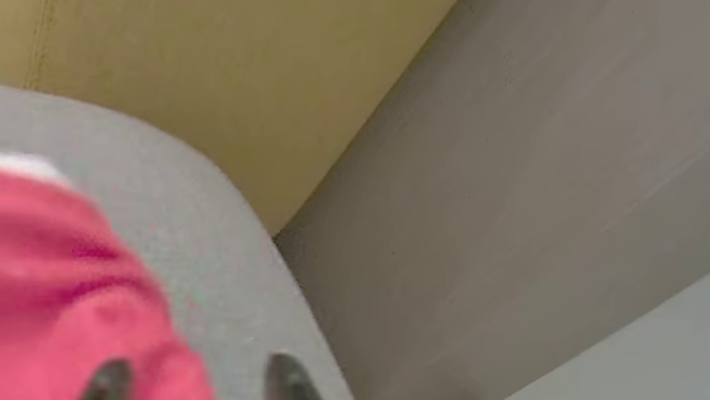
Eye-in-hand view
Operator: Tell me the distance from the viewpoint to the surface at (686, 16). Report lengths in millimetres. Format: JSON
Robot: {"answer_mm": 402}
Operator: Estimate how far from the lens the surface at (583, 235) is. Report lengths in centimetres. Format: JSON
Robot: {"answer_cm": 43.9}
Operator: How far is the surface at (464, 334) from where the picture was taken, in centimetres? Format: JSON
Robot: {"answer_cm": 49.9}
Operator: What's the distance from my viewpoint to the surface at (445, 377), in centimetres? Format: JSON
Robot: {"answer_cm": 57.4}
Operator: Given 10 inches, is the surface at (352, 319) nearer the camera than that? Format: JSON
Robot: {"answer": false}
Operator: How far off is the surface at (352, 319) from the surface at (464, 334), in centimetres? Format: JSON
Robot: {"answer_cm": 11.9}
